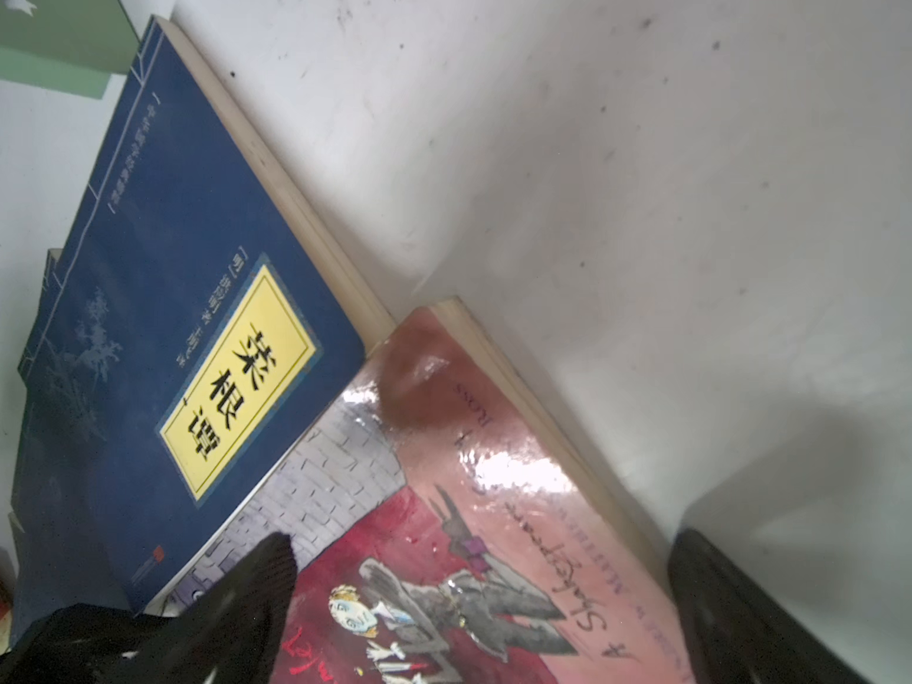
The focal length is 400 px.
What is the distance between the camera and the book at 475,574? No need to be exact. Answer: 11 centimetres
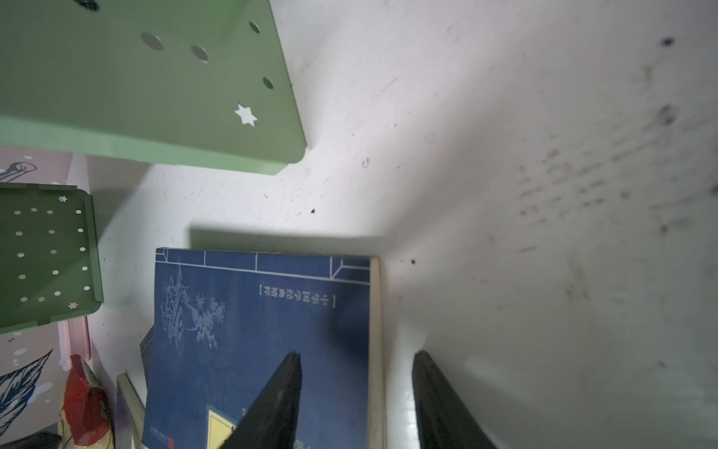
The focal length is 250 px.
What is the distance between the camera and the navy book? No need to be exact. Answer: 14 centimetres
